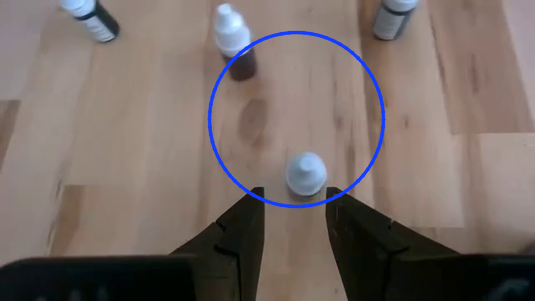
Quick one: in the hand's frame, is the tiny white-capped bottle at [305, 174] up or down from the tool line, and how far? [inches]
up: 0.4 in
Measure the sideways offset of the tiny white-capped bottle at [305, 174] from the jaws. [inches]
right: 0.1 in
